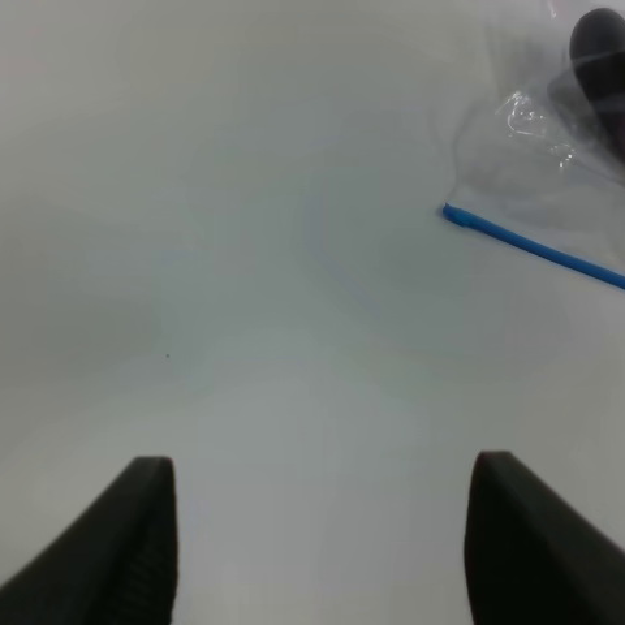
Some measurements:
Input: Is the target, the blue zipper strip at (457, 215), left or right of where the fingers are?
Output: right
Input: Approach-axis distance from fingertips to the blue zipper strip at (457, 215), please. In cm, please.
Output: 35.3
